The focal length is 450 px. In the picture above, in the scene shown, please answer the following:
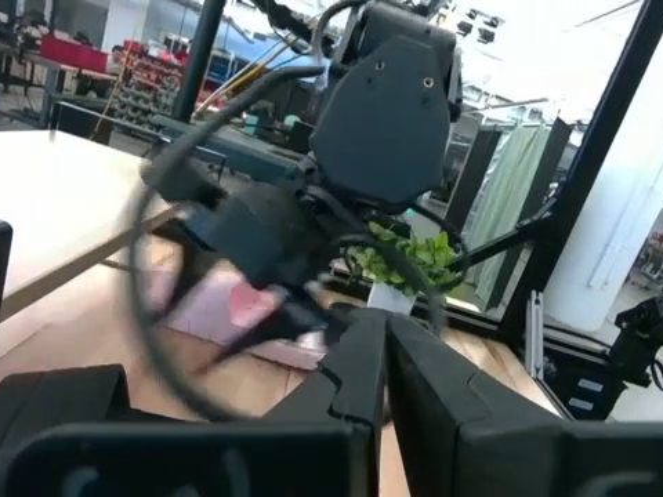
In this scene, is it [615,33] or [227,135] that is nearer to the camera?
[227,135]

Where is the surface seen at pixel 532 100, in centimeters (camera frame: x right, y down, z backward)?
(192.2, -142.2, -422.1)

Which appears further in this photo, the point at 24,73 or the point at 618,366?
the point at 24,73

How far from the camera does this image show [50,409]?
11.15 inches

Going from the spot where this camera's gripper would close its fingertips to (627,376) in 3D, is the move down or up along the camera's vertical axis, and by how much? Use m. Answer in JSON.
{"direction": "down", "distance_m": 0.220}

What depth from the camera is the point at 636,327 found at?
31.59 inches

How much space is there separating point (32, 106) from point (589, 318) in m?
5.149

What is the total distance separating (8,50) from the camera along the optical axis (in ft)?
11.779

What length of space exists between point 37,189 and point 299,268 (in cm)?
20.5

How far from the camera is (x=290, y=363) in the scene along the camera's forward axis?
41.8cm

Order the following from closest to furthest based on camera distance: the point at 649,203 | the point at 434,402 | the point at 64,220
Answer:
1. the point at 434,402
2. the point at 64,220
3. the point at 649,203

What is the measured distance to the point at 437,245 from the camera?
0.664 meters

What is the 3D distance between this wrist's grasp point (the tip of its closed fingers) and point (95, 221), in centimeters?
25.8

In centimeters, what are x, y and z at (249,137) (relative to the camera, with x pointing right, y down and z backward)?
(-24.4, -33.1, -133.9)

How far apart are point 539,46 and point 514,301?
426.0cm

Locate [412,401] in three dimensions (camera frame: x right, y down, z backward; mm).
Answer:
(14, 27, -79)

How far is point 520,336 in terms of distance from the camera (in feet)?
2.572

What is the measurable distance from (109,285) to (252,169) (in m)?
0.631

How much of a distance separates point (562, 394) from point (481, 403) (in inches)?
35.59

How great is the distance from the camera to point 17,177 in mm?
334

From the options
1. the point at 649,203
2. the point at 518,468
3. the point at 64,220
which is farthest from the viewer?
the point at 649,203

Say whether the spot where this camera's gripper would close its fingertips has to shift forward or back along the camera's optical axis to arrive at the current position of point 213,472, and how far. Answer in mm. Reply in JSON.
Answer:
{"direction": "back", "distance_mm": 73}

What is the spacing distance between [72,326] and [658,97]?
4.383 m

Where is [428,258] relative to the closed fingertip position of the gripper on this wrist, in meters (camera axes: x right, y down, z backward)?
(0.130, -0.005, -0.548)

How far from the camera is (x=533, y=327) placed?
75.4cm

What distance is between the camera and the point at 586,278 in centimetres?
377.8

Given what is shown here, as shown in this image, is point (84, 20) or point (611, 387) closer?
point (611, 387)
